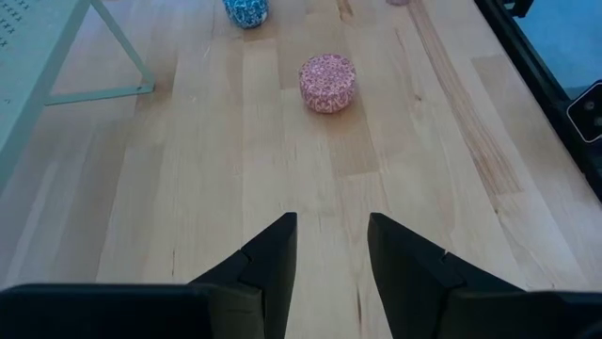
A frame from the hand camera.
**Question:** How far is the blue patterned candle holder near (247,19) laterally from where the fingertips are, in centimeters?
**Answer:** 9.1 to the left

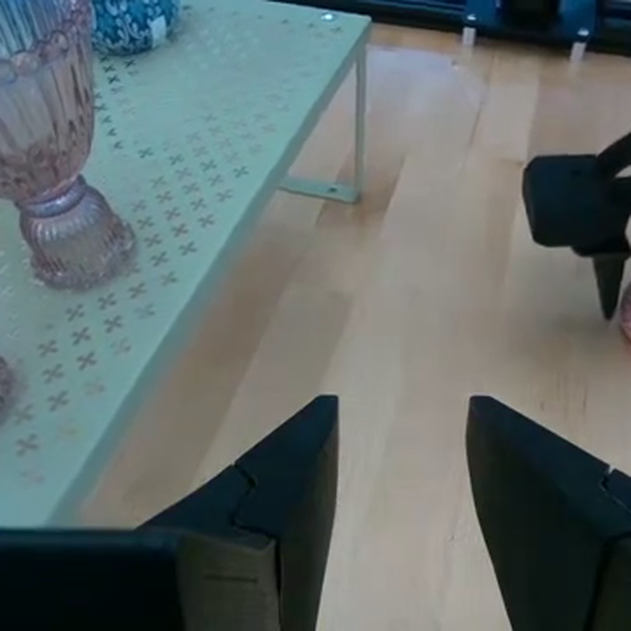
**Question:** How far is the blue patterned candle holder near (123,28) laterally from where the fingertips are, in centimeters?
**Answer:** 12.8 to the left

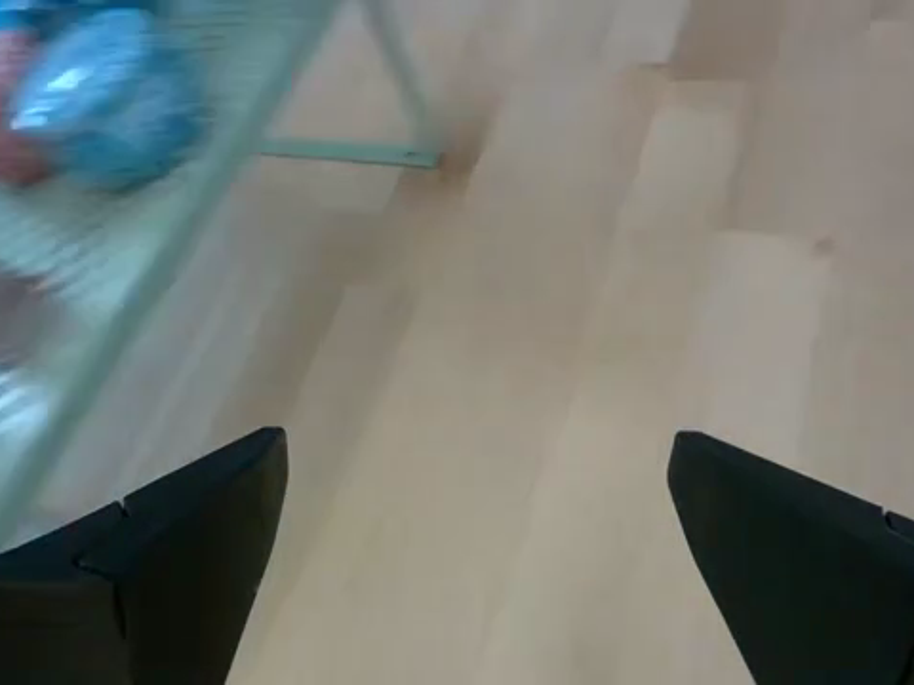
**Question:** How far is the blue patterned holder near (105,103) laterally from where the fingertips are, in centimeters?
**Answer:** 11.7 to the left

